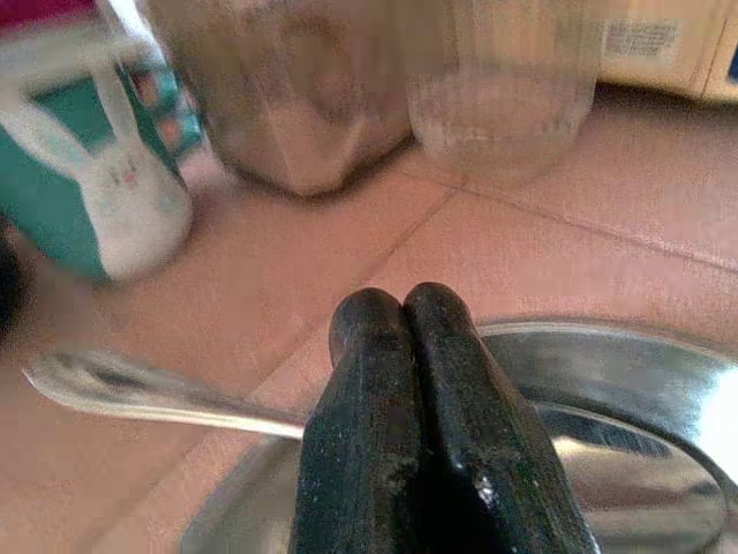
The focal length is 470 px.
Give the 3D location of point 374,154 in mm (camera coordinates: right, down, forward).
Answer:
(0, -68, 255)

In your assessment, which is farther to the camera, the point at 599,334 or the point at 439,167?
the point at 439,167

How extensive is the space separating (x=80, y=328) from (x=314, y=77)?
16.0cm

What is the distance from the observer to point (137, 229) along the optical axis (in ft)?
0.726

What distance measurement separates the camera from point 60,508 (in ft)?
0.515

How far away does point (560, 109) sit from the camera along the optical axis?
0.218 metres

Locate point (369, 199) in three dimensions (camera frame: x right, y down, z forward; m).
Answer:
(-0.002, -0.041, 0.244)

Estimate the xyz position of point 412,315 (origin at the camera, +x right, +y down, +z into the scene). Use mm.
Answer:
(8, 7, 90)

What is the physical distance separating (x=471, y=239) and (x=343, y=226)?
0.065 m

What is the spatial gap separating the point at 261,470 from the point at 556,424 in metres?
0.096

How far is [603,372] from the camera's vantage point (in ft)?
0.481

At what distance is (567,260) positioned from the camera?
19.1 cm

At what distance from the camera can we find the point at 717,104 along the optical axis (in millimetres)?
224

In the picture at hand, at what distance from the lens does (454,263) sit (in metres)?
0.203

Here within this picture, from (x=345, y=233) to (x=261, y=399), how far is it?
9.3 cm

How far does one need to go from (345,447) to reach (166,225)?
0.210 m

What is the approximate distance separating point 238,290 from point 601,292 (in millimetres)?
156

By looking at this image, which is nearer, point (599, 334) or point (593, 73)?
point (599, 334)

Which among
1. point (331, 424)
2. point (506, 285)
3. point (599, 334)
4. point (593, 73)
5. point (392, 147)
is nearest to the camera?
point (331, 424)

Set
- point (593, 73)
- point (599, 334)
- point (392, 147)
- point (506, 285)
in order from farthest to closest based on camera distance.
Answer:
point (392, 147)
point (593, 73)
point (506, 285)
point (599, 334)

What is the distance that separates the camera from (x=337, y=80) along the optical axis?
212 mm

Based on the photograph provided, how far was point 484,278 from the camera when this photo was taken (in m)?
0.193

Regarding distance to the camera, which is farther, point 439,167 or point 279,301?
point 439,167
